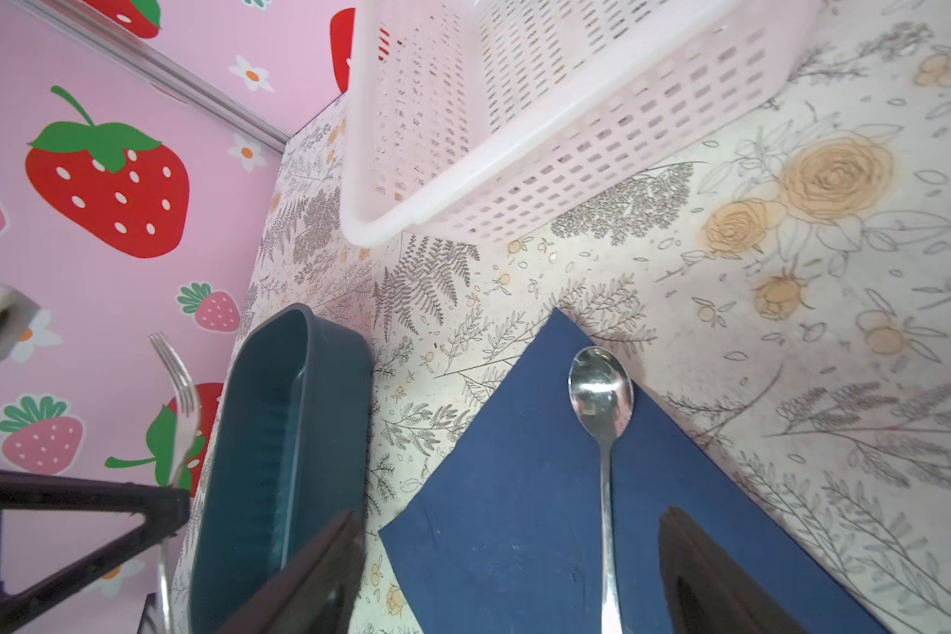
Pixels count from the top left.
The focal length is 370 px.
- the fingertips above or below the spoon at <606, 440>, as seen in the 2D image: Below.
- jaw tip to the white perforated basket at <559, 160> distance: 15.7 cm.
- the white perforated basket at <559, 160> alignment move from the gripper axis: 2.6 cm right and 7.1 cm up.
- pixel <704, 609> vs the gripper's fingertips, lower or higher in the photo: Lower.
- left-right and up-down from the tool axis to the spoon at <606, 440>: 5.2 cm right and 5.3 cm down.
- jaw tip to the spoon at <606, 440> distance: 11.3 cm.
